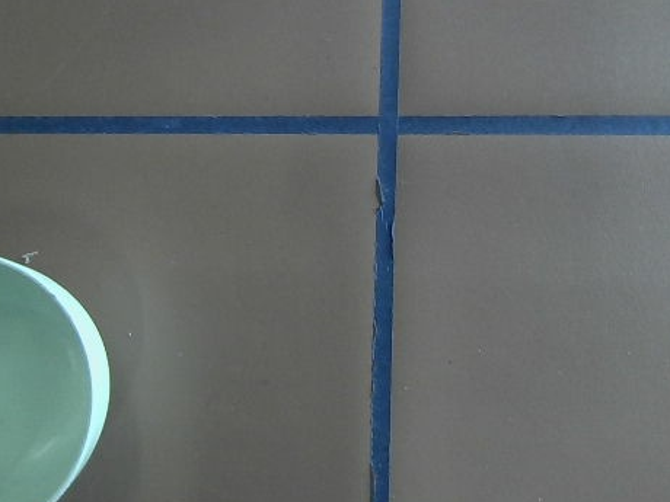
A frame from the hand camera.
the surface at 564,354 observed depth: 34 cm
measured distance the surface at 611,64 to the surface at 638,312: 13 cm
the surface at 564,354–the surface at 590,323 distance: 2 cm
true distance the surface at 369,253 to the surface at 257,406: 10 cm
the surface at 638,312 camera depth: 34 cm
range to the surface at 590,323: 34 cm
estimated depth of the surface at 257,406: 37 cm
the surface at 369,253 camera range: 36 cm
